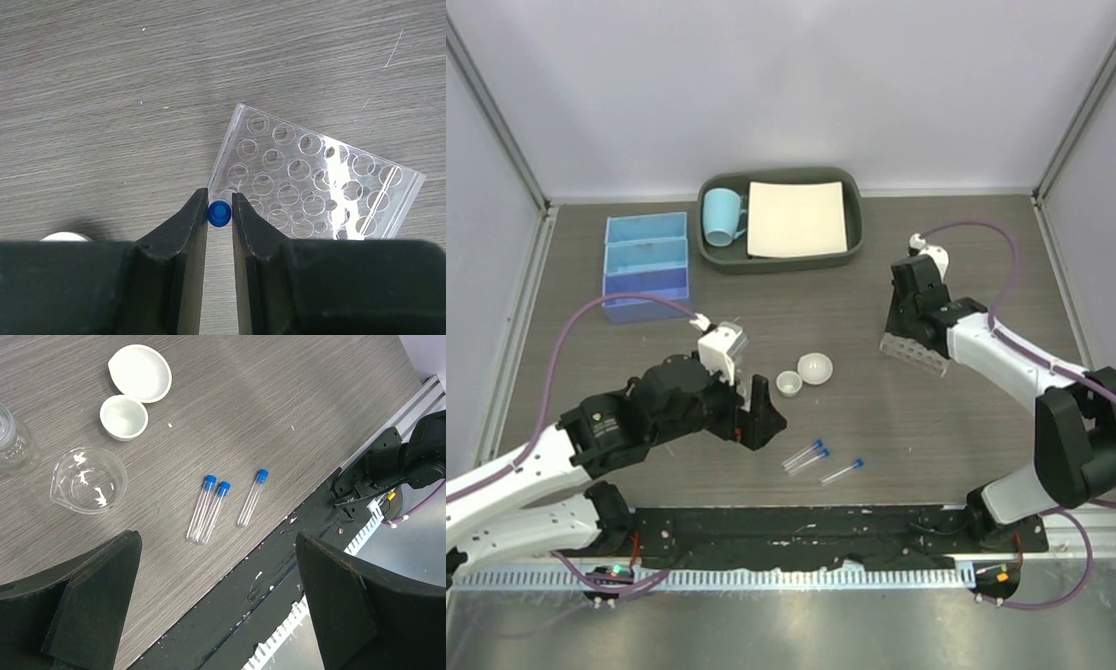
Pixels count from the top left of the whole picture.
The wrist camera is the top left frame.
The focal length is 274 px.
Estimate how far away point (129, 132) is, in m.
0.231
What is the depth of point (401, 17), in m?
0.194
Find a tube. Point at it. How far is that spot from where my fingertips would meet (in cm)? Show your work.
Where the fingertips would meet: at (218, 200), depth ~ 14.9 cm
Tube: at (220, 213), depth ~ 13.4 cm
Ahead = object depth - fingertip depth = 13.4 - 14.9 = -1.5 cm
Right of the fingertips ~ 0.1 cm
Down from the fingertips ~ 0.5 cm
Distance = sqrt(ahead**2 + right**2 + down**2) = sqrt((-1.5)**2 + 0.1**2 + 0.5**2) = 1.6 cm
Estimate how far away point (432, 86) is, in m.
0.198
